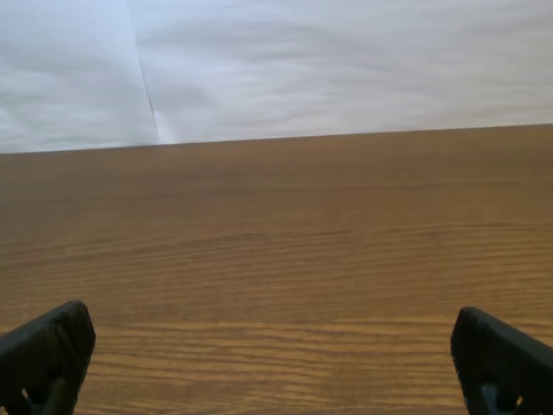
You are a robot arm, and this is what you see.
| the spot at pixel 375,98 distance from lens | 59.1 centimeters. |
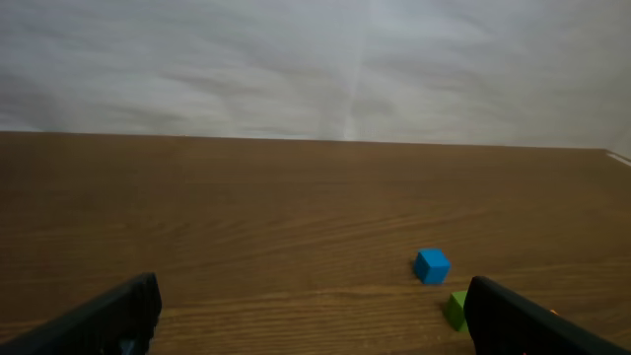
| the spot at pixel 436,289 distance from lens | 34.7 centimeters. |
